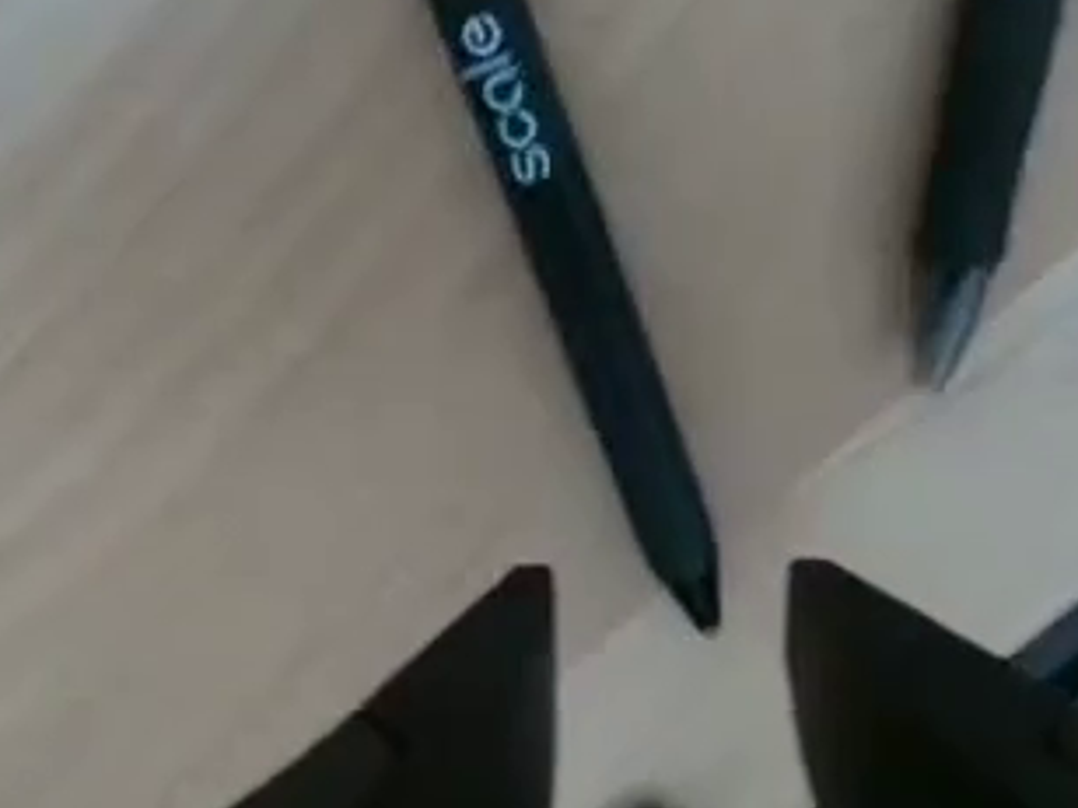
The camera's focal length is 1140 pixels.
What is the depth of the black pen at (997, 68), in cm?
12.8
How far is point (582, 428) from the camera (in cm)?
14.2
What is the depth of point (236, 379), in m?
0.135
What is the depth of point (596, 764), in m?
0.159
